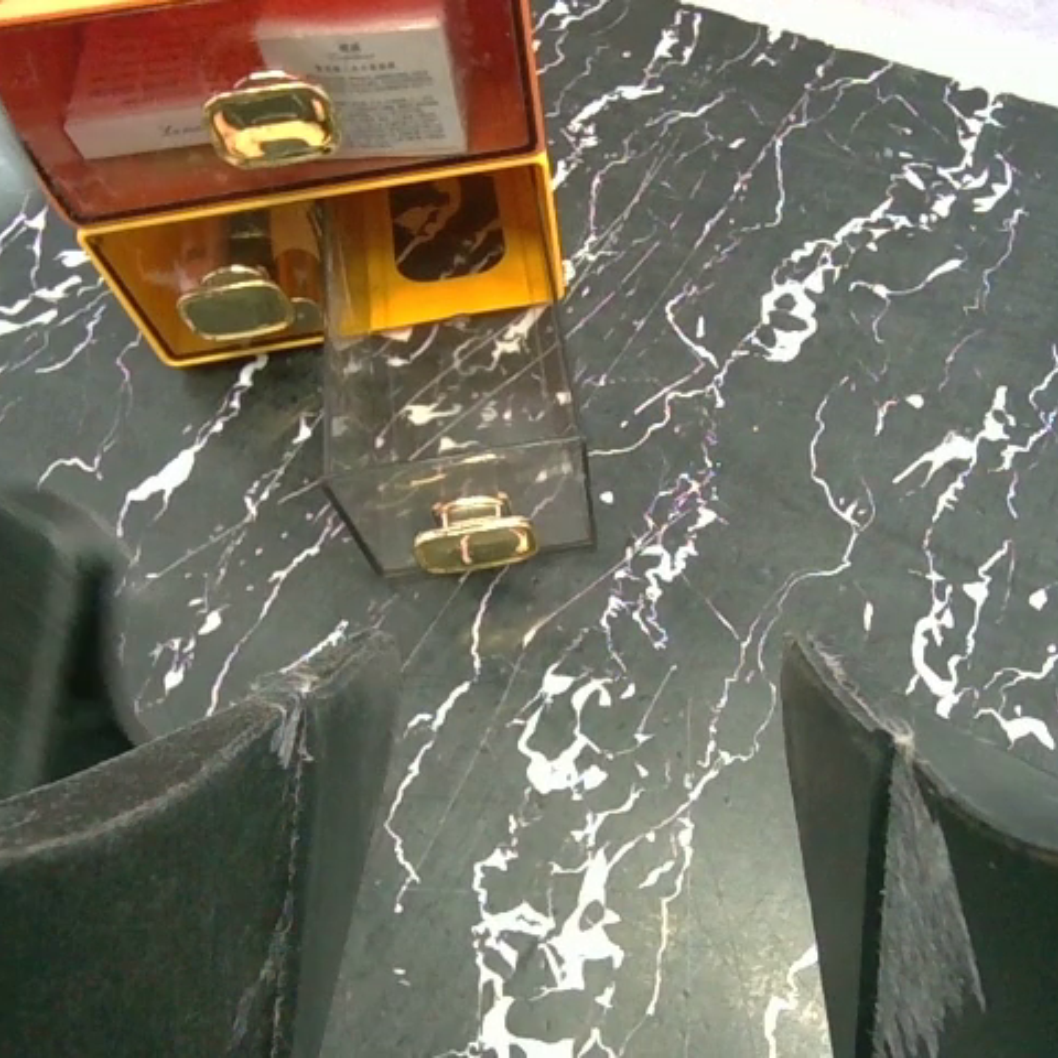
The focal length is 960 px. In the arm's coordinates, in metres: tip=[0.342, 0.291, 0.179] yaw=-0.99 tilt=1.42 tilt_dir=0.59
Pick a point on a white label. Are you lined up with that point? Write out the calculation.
White label: at (358, 82)
Spot straight below the gripper: (635, 877)
Gap right in the image ≈ -0.078 m
Gap up in the image ≈ 0.218 m
Image right, in the arm's axes = (cos(yaw), sin(yaw)) = (cos(-0.99), sin(-0.99)) = (0.549, -0.836)
Image up, in the arm's axes = (-sin(yaw), cos(yaw)) = (0.836, 0.549)
Move = gap right × image right + gap up × image up = -0.078 × (0.549, -0.836) + 0.218 × (0.836, 0.549) = (0.139, 0.185) m
Goal = tip + move = (0.342, 0.291) + (0.139, 0.185) = (0.481, 0.476) m
Length of the move = √(0.139² + 0.185²) = 0.231 m
Lined up (within 0.02 m)? 0.231 ≥ 0.02, so no
